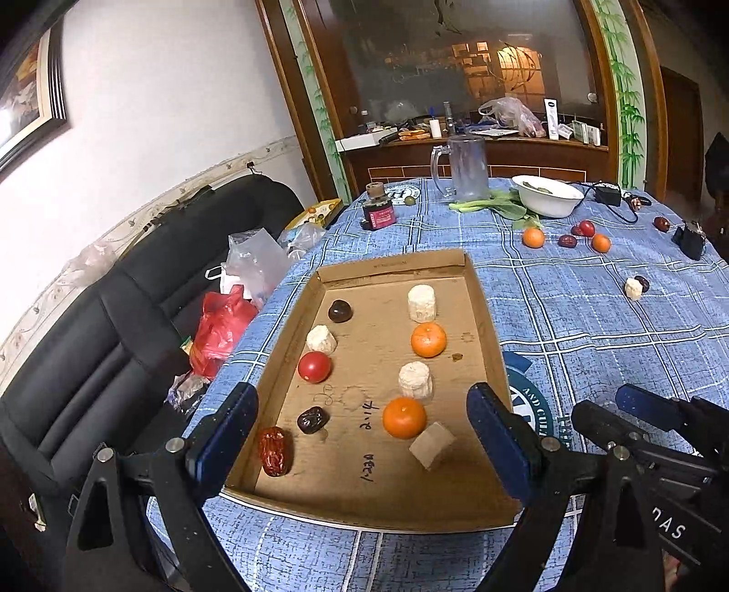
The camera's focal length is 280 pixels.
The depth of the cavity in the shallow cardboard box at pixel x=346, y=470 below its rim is 0.029 m.
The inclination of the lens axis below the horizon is 36°.
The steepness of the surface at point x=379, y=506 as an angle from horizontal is 1°.
